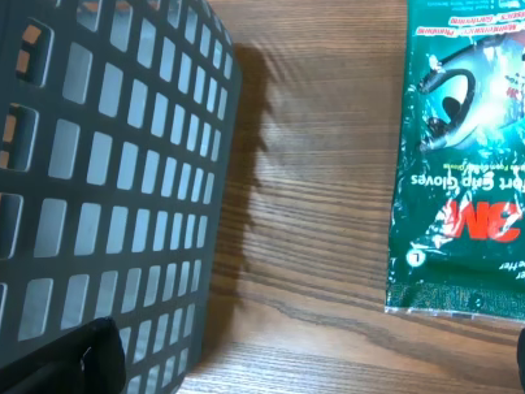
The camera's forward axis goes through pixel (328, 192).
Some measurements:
To reach the packet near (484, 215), what x, y, z offset in millimetres should be added to the fingertip position? Axes are the camera's: x right, y down, z forward.
Answer: (124, -16, 235)
